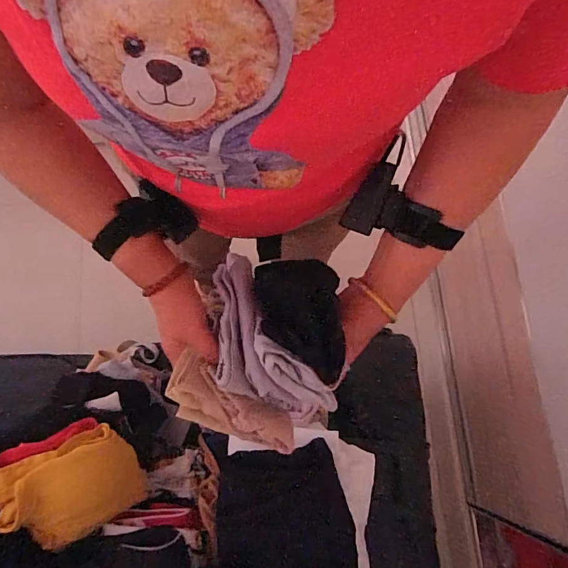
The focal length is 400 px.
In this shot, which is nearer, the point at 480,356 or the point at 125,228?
the point at 125,228

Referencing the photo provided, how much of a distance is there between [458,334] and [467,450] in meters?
0.291

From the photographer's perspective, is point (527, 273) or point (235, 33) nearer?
point (235, 33)

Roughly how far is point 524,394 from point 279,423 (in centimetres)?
69.8

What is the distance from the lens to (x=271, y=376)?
345 millimetres

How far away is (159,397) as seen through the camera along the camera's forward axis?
70.4cm

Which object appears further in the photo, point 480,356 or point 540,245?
point 480,356

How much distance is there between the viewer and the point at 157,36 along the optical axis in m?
0.170

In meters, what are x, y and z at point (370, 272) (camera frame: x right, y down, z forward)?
(0.087, -0.011, 0.442)

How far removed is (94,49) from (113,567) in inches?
23.88

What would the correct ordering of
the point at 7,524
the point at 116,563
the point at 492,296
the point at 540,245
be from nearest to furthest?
the point at 7,524 < the point at 116,563 < the point at 540,245 < the point at 492,296

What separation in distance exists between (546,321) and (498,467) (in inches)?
14.47

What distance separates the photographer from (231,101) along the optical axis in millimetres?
201

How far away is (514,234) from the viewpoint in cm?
88.1

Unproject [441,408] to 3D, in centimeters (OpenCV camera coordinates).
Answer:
(41.9, 34.2, 114.3)

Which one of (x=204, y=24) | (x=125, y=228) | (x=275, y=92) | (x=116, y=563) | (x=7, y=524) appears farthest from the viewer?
(x=116, y=563)

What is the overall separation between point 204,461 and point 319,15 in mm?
654

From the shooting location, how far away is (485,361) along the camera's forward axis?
3.269ft

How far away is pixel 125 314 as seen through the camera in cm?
167.0

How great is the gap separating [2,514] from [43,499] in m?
0.046

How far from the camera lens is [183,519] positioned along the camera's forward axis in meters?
0.551

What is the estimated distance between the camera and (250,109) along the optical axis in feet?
0.678

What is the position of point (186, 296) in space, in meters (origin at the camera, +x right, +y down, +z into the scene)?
(-0.096, 0.013, 0.381)
